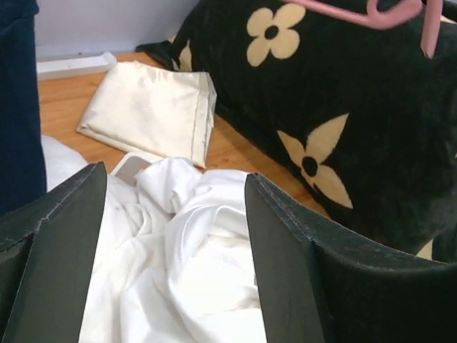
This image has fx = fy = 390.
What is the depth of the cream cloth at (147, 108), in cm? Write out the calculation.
Real span ≈ 22.0 cm
Edge pixels: (93, 97), (213, 122)
Apparent span = √((213 - 93)² + (122 - 97)²) = 123 px
Distance = focal length × real span / apparent span = 390 × 22.0 / 123 = 69.8 cm
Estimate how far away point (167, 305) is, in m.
0.25
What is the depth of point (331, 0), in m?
0.59
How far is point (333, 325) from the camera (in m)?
0.07
